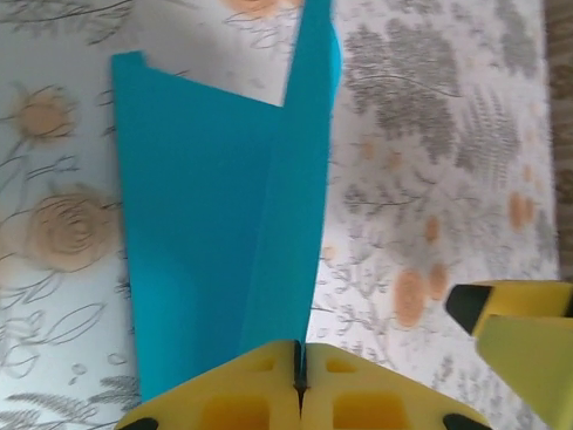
Query: what depth is the surface at x=129, y=380 at
A) 8 cm
B) 17 cm
Result: B)
Query: what depth is the surface at x=101, y=188 at
A) 16 cm
B) 8 cm
C) 32 cm
Result: A)
Query: what depth is the surface at x=197, y=293 at
A) 10 cm
B) 19 cm
Result: B)
Query: what depth is the surface at x=556, y=84 at
A) 60 cm
B) 97 cm
Result: A)
Query: what depth is the surface at x=530, y=197 at
A) 89 cm
B) 302 cm
C) 164 cm
D) 49 cm
Result: D)
Query: what depth is the surface at x=88, y=323 at
A) 7 cm
B) 3 cm
C) 1 cm
D) 16 cm
Result: D)
Query: what is distance of the surface at x=383, y=103 to the camera
A) 57 cm
B) 226 cm
C) 29 cm
D) 114 cm
Result: C)
